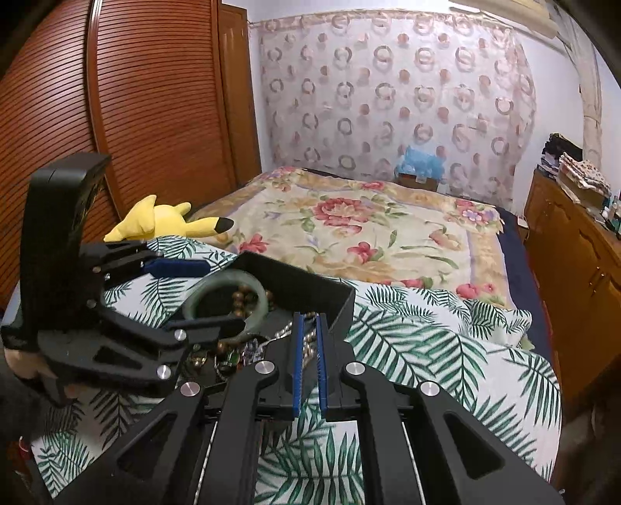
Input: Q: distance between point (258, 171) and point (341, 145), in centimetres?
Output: 89
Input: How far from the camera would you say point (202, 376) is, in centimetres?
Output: 16
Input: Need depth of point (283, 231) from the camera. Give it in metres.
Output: 0.91
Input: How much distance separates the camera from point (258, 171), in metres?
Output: 2.27
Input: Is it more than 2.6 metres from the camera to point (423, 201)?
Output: No
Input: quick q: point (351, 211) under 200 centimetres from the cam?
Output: Yes
